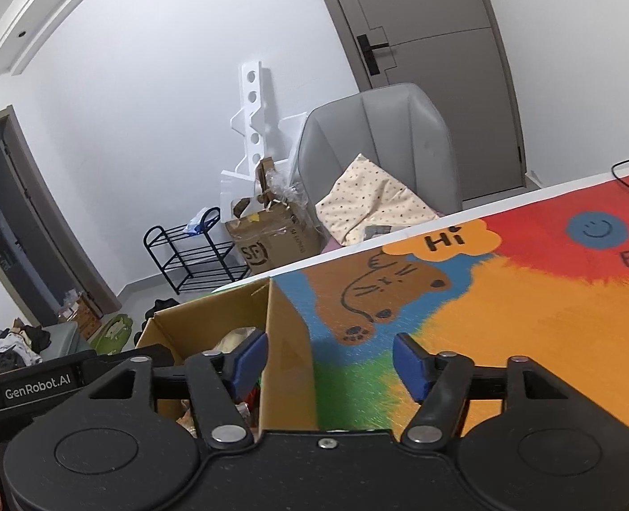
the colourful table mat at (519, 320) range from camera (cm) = 28
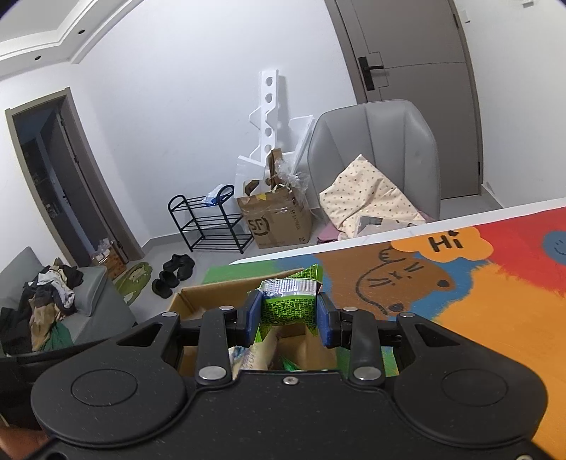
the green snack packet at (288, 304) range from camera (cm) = 13
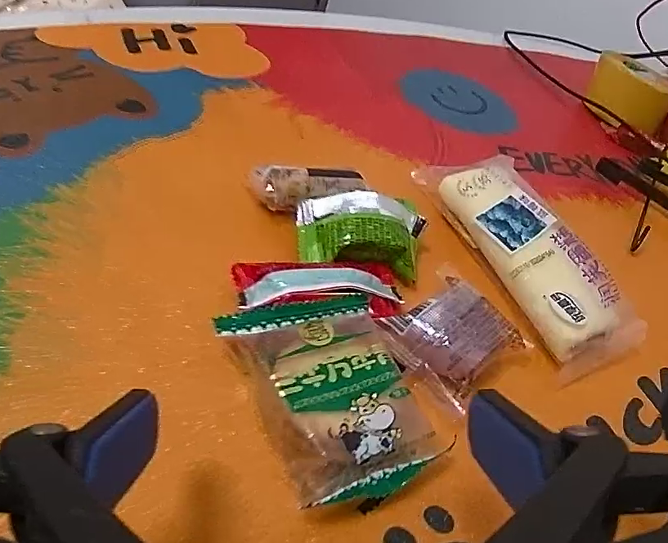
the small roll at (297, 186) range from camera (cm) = 29
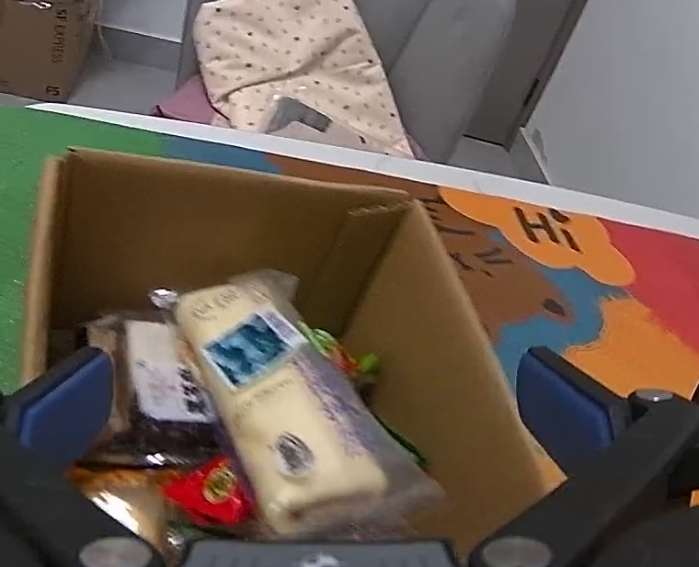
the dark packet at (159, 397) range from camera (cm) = 26
